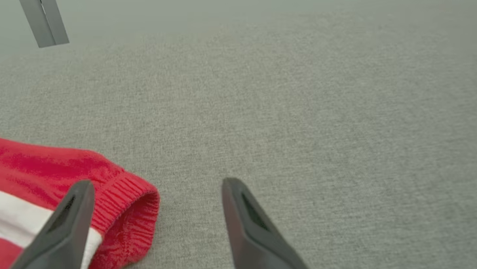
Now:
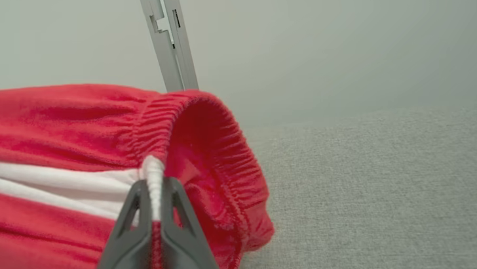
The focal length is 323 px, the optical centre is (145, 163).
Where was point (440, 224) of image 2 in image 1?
[222, 102]
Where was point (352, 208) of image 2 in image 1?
[160, 96]
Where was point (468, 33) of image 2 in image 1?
out of view
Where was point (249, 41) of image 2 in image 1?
out of view
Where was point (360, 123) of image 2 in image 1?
[187, 28]
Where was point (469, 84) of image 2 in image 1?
[294, 7]
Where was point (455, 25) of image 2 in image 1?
out of view
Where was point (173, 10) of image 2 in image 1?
out of view
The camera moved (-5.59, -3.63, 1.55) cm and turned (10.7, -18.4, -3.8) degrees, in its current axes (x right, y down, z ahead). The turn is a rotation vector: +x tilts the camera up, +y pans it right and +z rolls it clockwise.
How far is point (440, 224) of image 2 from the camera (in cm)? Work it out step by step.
Same point in image 1: (222, 102)
Lens distortion: too large to triangulate
Estimated depth ≈ 20.6 cm
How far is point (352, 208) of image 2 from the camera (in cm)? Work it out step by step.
Same point in image 1: (160, 96)
Lens distortion: small
With the camera's turn undone = (160, 96) rotated by (-10.7, 18.4, 3.8) degrees = (271, 160)
Shift in x = 271 − 352 = -81 px
Pixels from centre = 271 − 145 = 126 px
Depth = (focal length × move right − pixels from centre × move ahead) / shift = (323 × (-5.59) − 126 × 1.55) / (-81) = (-1805.57 − 195.3) / (-81) = -2000.87 / (-81) = 24.7 cm
